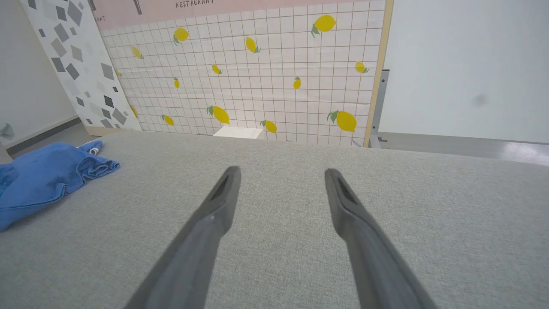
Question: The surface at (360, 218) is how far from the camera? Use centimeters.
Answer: 7.7cm

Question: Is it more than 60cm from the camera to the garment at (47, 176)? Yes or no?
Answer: no

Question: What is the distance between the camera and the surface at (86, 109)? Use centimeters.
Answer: 130.2cm

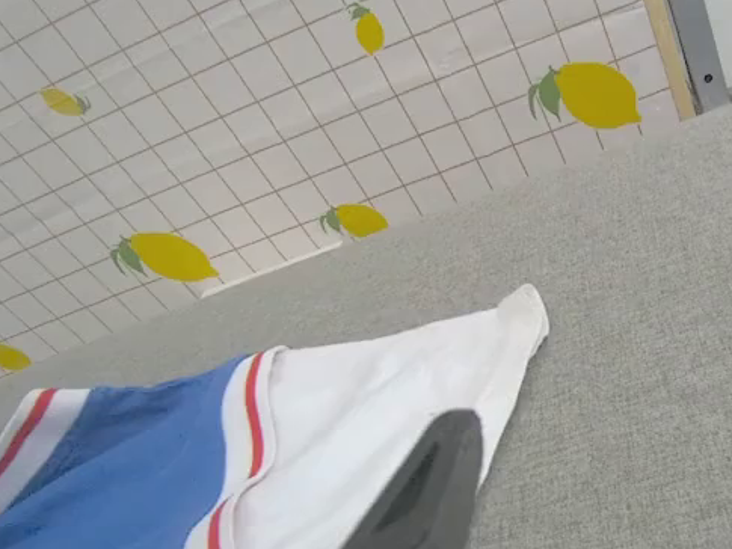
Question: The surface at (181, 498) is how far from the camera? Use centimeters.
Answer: 27.8cm

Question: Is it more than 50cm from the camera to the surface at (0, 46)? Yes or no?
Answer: yes

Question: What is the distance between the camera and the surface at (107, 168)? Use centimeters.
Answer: 102.0cm

